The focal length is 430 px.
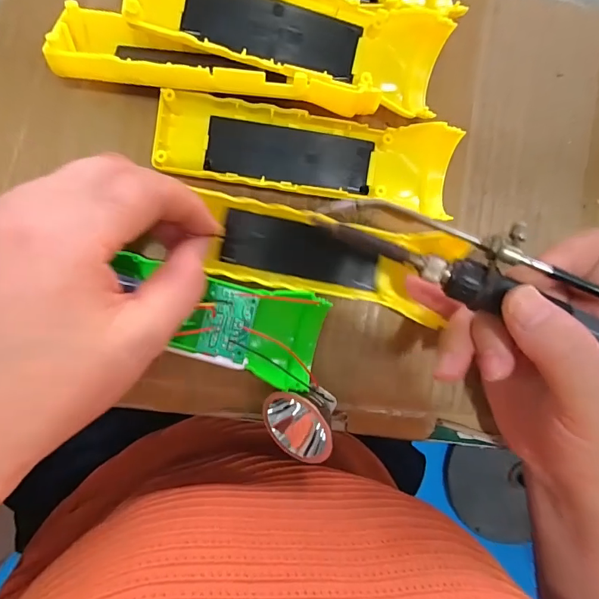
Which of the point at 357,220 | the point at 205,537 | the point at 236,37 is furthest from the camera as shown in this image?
the point at 236,37

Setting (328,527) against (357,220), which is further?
(357,220)

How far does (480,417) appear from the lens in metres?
0.28

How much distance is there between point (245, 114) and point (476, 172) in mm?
143

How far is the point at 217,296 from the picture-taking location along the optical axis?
0.23 meters

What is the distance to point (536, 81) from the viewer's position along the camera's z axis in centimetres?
27.3

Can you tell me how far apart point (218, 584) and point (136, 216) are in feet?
0.51

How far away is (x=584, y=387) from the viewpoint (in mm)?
173

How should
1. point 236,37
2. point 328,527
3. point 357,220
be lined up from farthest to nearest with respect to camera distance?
point 236,37, point 357,220, point 328,527

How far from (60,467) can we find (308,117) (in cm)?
33.2

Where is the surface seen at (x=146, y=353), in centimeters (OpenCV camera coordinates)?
(-6.0, 2.1, 17.1)

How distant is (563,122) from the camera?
0.902 ft

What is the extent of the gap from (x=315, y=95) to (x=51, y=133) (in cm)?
14.4

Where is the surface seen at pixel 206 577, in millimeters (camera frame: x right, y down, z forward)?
(-39, 118, 185)

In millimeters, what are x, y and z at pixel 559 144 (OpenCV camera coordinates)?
(165, -98, 274)

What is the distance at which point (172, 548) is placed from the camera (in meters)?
0.19

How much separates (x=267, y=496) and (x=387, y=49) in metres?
0.26

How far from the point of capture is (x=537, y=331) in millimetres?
175

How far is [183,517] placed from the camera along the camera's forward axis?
207 mm

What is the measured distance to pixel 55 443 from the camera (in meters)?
0.16

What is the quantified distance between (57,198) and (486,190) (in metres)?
0.23

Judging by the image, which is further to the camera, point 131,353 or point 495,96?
point 495,96

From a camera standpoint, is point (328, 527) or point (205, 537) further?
point (328, 527)
